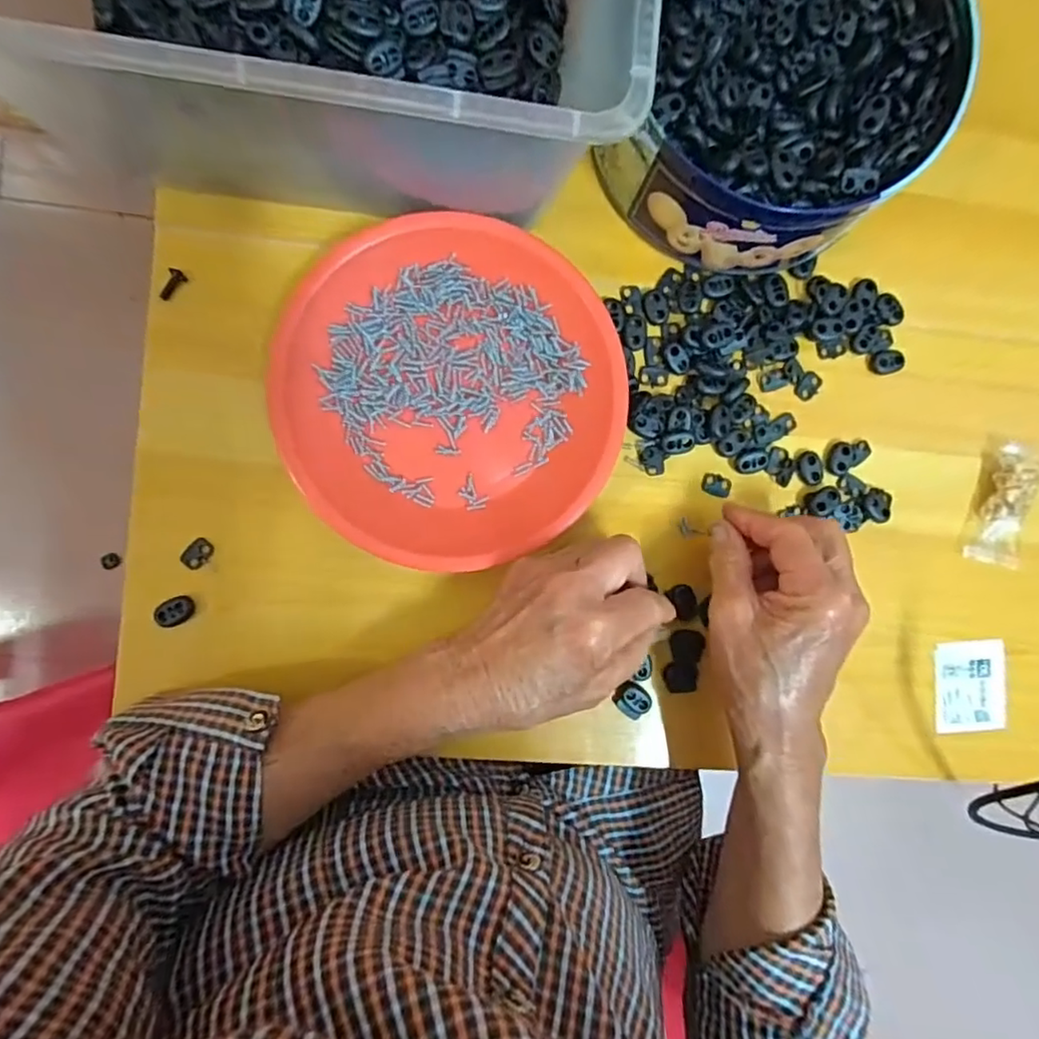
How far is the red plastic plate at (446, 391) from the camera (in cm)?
35.2
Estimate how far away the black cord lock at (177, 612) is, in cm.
34.9
